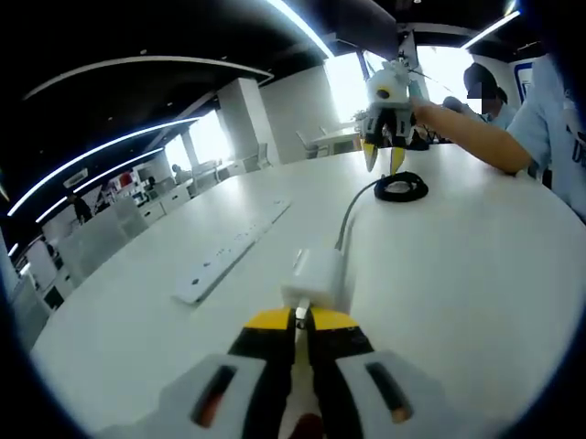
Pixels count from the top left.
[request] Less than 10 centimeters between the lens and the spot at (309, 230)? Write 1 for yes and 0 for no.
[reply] 0
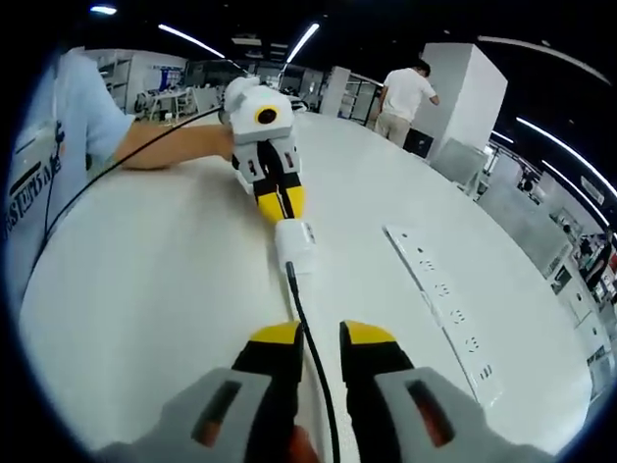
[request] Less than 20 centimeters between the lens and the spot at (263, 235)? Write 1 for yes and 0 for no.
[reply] 0
